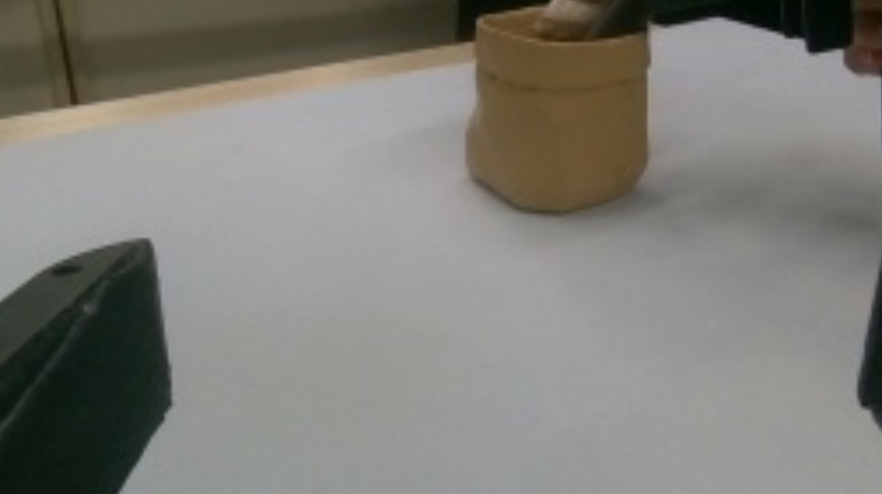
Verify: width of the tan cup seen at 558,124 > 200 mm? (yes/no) no
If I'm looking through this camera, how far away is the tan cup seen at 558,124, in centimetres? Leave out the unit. 31.7
